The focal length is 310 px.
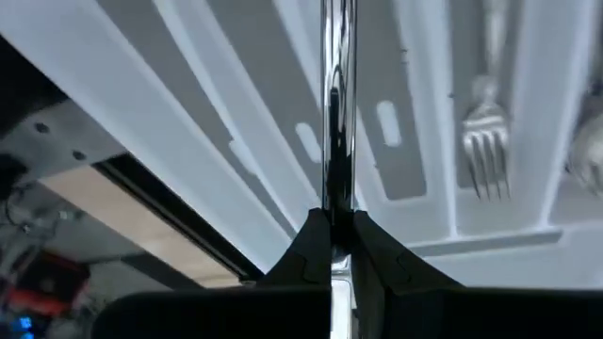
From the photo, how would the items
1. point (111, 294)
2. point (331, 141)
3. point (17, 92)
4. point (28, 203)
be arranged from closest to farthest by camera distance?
point (331, 141)
point (17, 92)
point (28, 203)
point (111, 294)

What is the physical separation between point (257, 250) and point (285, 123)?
0.137 meters

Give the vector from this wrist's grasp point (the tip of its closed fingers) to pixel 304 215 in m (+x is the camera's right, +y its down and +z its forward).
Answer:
(-0.009, 0.017, 0.137)

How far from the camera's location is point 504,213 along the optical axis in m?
0.228

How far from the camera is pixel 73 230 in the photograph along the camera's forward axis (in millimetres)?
2082

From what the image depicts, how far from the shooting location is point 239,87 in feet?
0.620

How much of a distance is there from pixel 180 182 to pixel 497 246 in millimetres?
320

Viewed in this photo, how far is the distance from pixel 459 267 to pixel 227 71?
31.8 cm

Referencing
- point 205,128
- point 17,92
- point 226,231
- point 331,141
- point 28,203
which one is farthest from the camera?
point 28,203

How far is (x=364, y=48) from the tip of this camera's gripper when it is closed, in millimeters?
106

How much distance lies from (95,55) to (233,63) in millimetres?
81

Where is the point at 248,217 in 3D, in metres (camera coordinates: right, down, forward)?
(-0.047, 0.041, 0.265)

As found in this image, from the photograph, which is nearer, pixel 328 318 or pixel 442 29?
pixel 328 318

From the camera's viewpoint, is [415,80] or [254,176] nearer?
[415,80]

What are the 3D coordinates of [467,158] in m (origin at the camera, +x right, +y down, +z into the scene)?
(0.114, -0.009, 0.209)

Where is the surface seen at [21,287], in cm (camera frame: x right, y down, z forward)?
(-224.8, 92.9, 240.4)

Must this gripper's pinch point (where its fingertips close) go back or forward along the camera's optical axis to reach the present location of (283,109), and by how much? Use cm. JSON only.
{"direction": "forward", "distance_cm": 9.1}

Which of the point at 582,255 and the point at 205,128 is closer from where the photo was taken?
the point at 205,128

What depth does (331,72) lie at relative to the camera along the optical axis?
0.290ft

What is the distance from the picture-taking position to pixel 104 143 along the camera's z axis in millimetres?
223

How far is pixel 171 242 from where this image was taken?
38.0 centimetres

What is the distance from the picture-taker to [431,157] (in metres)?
0.204

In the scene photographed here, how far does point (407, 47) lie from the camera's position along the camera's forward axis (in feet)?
0.531

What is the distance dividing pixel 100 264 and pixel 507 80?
3045mm

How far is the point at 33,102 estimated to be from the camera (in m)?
0.179

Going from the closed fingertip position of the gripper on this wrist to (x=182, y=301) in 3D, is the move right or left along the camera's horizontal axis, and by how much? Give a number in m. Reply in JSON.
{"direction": "left", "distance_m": 0.024}

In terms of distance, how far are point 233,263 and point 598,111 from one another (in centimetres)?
36.2
